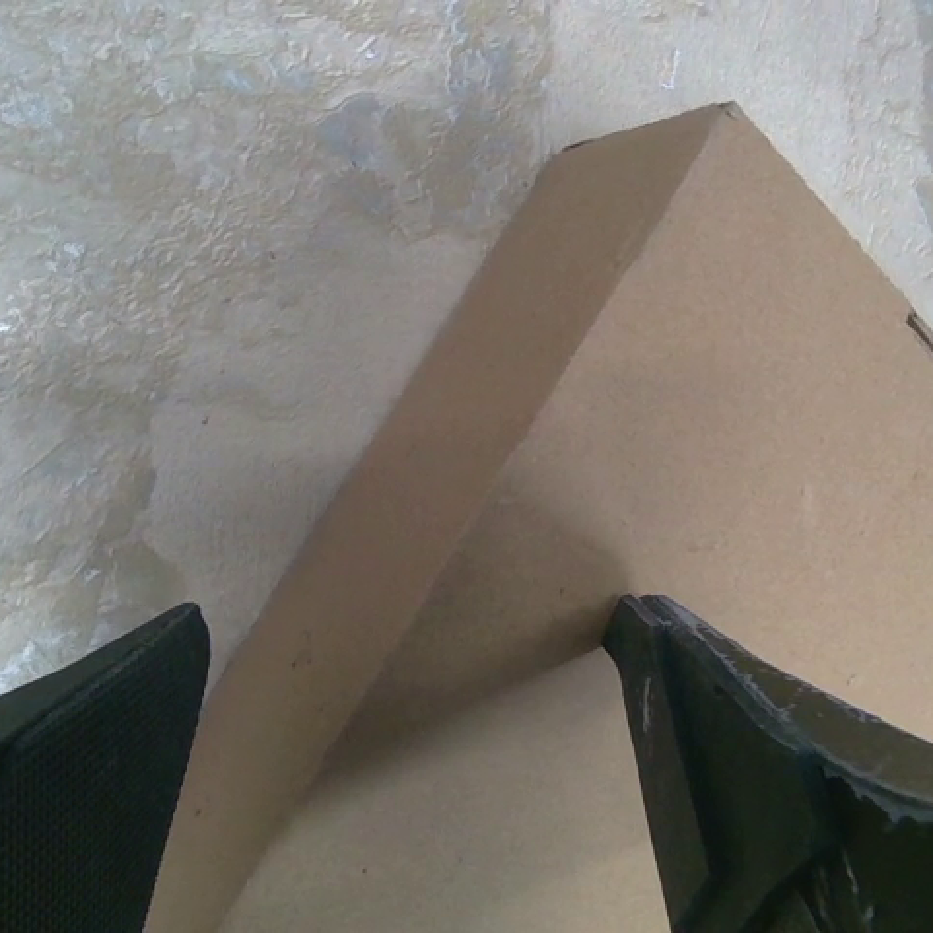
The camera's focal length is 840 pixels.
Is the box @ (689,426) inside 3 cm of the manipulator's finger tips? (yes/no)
no
